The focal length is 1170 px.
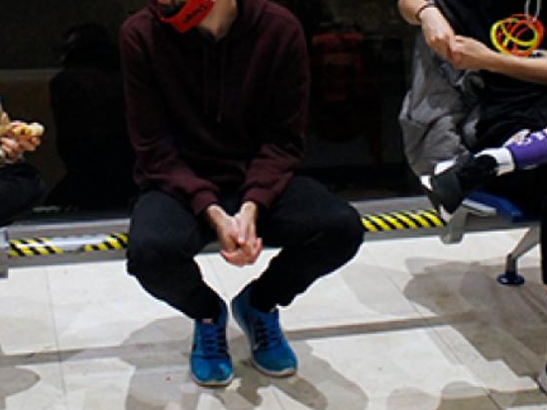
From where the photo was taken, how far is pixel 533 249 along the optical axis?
425 cm

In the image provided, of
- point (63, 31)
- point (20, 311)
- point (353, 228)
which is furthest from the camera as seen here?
point (63, 31)

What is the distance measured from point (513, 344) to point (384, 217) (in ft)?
1.72

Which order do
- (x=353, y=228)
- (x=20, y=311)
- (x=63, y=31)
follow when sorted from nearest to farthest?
(x=353, y=228) → (x=20, y=311) → (x=63, y=31)

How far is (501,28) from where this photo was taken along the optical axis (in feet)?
10.5

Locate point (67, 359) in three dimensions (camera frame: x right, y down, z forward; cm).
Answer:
(-58, 44, 334)

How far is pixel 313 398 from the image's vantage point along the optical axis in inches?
121

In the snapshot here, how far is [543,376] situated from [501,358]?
22 cm

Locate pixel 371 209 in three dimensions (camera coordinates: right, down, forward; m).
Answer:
(0.39, 0.02, 4.63)

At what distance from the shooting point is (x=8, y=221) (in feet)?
9.83

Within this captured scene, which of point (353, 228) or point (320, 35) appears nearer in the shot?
point (353, 228)

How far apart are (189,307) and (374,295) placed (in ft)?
2.98

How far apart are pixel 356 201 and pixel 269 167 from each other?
5.66ft

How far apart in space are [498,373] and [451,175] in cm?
59

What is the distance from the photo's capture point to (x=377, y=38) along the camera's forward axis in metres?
4.76

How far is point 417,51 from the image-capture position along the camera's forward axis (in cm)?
338

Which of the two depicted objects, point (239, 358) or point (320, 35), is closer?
point (239, 358)

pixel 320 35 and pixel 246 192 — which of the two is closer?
pixel 246 192

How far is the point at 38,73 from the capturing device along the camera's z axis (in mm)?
4454

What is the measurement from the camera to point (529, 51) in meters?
3.18

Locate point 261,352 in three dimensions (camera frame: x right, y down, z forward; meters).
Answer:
(-0.03, 0.40, 3.20)

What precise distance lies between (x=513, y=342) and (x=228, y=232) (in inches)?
39.4

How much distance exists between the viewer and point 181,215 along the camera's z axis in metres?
2.98
